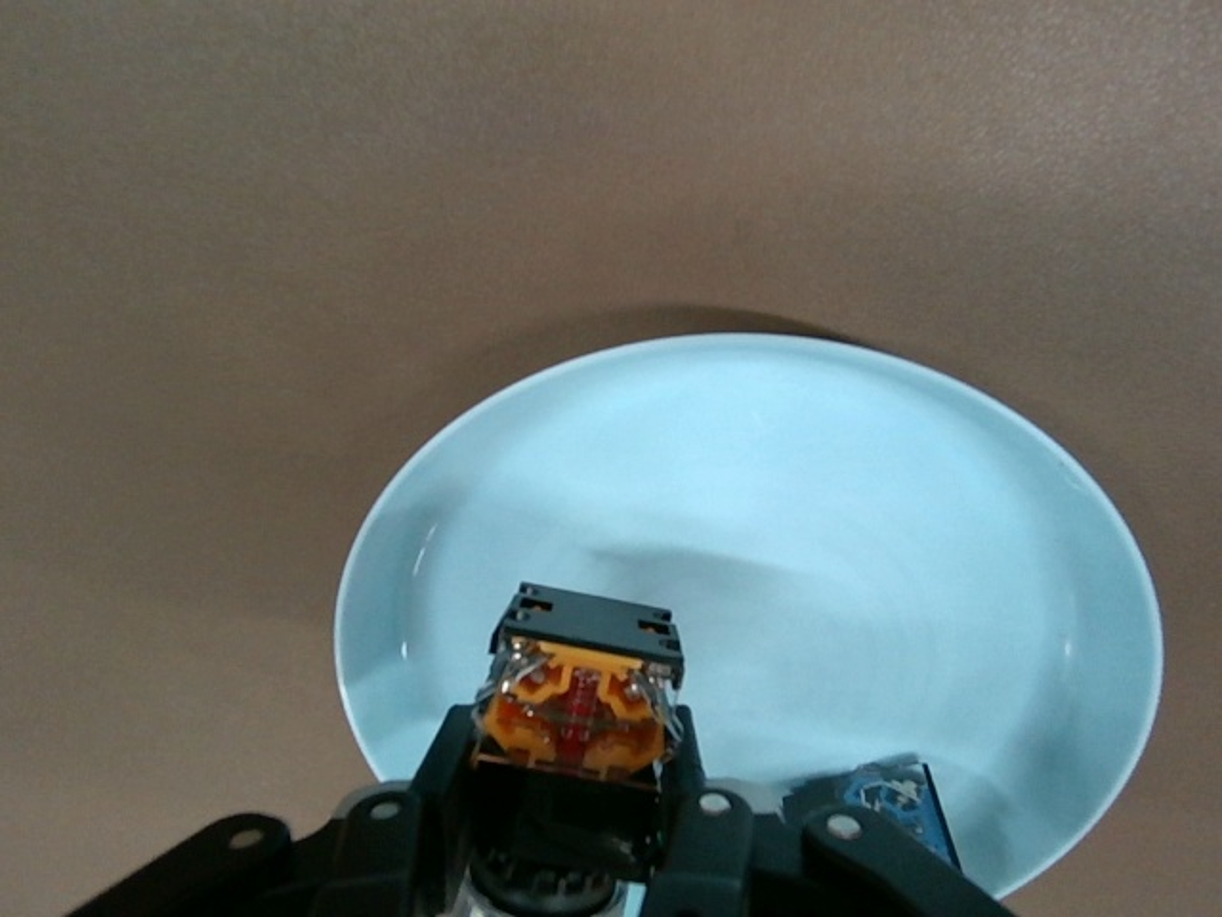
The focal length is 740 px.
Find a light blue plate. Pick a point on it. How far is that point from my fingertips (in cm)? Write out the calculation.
Where the fingertips would meet: at (570, 746), depth ≈ 16.4 cm
Light blue plate: at (892, 572), depth ≈ 16.8 cm
Ahead = object depth - fingertip depth = 16.8 - 16.4 = 0.4 cm
Right of the fingertips ≈ 7.3 cm
Down from the fingertips ≈ -3.8 cm
Total distance = sqrt(ahead^2 + right^2 + down^2) = sqrt(0.4^2 + 7.3^2 + (-3.8)^2) = 8.2 cm
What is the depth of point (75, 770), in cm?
23.8
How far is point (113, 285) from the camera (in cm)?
16.0
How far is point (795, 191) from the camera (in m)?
0.136
